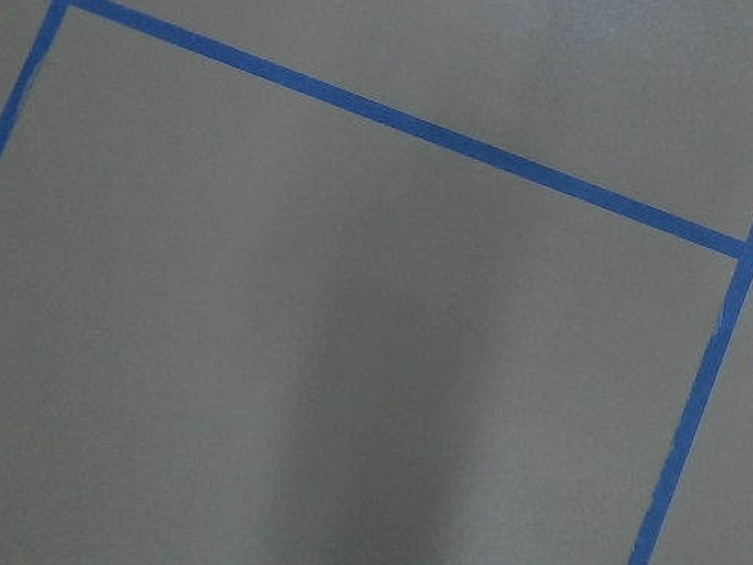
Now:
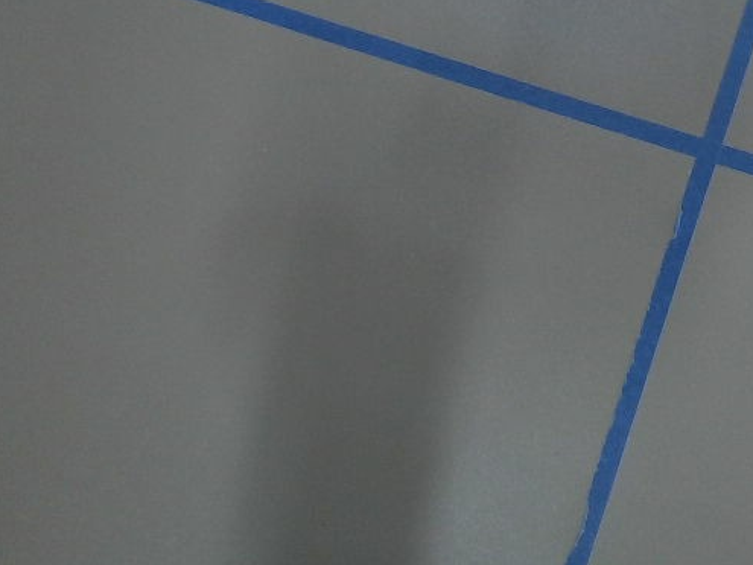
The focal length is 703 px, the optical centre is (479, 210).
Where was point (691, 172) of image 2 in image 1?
[733, 273]
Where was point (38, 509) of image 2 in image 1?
[103, 554]
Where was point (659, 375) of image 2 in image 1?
[696, 462]
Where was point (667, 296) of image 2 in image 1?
[706, 387]
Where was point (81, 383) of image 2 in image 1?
[153, 435]
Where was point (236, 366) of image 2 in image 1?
[299, 429]
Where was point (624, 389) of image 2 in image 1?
[662, 473]
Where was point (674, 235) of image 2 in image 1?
[715, 330]
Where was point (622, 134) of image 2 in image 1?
[671, 234]
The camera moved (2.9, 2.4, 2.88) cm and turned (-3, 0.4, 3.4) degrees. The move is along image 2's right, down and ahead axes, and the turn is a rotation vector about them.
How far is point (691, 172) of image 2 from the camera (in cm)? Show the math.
Match in image 1: (733, 273)
Lens distortion: small
Corrected for the turn = (733, 273) rotated by (3, -0.4, -3.4) degrees = (729, 221)
Disparity in y = 221 - 172 = 49 px
Pixels from centre = 221 - 210 = 11 px
Depth = (focal length × move down - pixels from centre × move ahead) / disparity = (703 × 2.4 - 11 × 2.88) / 49 = (1687.2 - 31.68) / 49 = 1655.52 / 49 = 33.8 cm
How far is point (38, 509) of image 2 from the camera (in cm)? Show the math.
Match in image 1: (103, 554)
Lens distortion: small
Corrected for the turn = (103, 554) rotated by (3, -0.4, -3.4) degrees = (126, 532)
Disparity in x = 126 - 38 = 88 px
Pixels from centre = 126 - 479 = -353 px
Depth = (focal length × move right - pixels from centre × move ahead) / disparity = (703 × 2.9 - (-353) × 2.88) / 88 = (2038.7 - (-1016.64)) / 88 = 3055.34 / 88 = 34.7 cm
